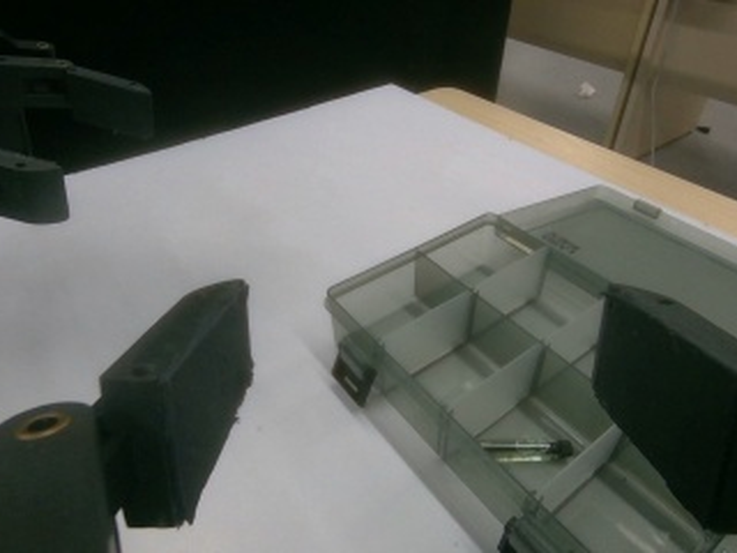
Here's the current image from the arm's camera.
[INFO] point (553, 353) vs point (376, 245) nearer: Point (553, 353).
[INFO] point (238, 254) camera range: 367 millimetres.
[INFO] farther-by point (213, 118) vs point (180, 349): 705 millimetres.
[INFO] point (434, 367) distance to camera: 280 millimetres.
[INFO] depth at point (155, 349): 62 millimetres.
